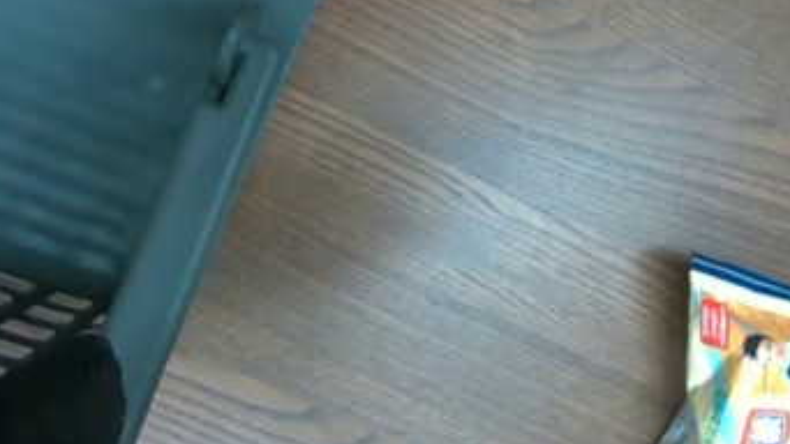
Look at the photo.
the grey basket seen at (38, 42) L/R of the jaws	left
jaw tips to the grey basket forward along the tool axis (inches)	12.9
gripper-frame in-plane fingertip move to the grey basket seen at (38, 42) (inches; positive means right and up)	(-10.5, -3.1)
